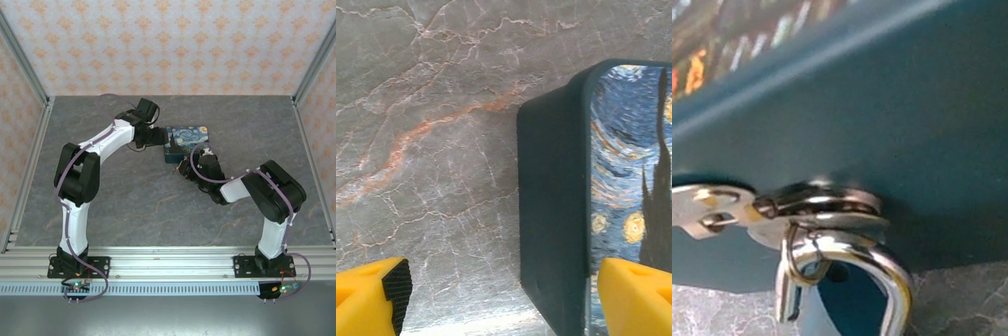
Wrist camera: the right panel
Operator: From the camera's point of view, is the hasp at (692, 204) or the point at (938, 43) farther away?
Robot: the hasp at (692, 204)
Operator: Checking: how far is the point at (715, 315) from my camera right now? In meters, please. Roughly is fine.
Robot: 0.16 m
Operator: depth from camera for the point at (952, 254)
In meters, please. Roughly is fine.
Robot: 0.10 m
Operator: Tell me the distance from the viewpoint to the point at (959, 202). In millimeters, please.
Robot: 77 mm
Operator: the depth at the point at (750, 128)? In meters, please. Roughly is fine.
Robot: 0.06 m
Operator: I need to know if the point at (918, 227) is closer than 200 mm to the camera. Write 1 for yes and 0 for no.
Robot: 1
